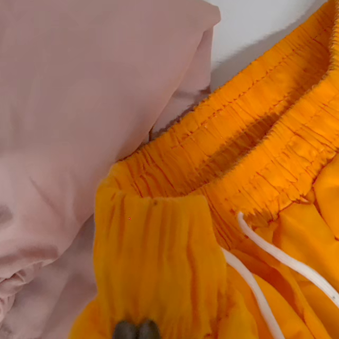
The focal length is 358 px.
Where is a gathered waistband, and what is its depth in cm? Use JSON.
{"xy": [286, 133], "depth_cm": 21.8}
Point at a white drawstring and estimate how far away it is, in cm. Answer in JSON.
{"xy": [314, 281], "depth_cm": 20.0}
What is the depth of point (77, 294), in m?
0.22
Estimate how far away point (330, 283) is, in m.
0.21
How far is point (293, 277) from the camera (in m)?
0.20
